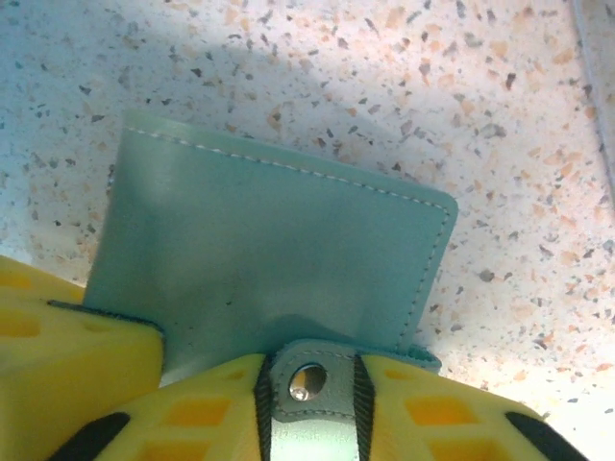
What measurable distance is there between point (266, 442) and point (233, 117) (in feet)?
0.260

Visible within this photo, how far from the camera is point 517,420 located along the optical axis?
6.0 cm

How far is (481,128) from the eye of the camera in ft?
0.299

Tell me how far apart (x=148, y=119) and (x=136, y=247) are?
23 millimetres

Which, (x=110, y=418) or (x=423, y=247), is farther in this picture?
(x=423, y=247)

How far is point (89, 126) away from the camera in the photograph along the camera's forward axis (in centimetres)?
10.0

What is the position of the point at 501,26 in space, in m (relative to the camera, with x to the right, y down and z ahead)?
(0.045, -0.048, 0.086)

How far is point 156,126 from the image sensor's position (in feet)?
0.213

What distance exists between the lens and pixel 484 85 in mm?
89

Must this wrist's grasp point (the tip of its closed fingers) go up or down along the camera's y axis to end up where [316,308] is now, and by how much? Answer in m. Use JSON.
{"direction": "up", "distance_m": 0.017}

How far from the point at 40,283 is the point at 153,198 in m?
0.032

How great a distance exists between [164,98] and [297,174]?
0.152 ft

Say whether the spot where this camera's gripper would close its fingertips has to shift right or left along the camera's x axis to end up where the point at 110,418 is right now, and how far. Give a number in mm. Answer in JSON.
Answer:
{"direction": "left", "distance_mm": 35}

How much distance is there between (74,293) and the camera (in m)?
0.077

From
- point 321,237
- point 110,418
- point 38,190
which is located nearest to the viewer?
point 110,418

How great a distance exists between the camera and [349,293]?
0.089 metres

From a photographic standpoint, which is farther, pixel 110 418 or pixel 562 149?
pixel 562 149

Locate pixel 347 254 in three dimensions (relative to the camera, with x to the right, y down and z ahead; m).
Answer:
(0.009, 0.005, 0.086)

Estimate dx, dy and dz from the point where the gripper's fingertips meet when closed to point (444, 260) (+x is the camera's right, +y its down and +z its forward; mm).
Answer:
(34, -28, 6)

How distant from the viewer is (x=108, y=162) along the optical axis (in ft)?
0.334

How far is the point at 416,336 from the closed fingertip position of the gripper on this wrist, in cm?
3.1

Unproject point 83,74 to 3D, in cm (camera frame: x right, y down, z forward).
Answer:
(-5.9, -4.2, 9.8)

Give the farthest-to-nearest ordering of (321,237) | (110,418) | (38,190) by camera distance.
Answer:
(38,190), (321,237), (110,418)

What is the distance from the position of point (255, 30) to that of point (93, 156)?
5.5 cm

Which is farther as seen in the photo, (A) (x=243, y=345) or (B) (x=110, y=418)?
(A) (x=243, y=345)

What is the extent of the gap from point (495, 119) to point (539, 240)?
33 mm

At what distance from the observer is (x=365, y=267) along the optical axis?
88mm
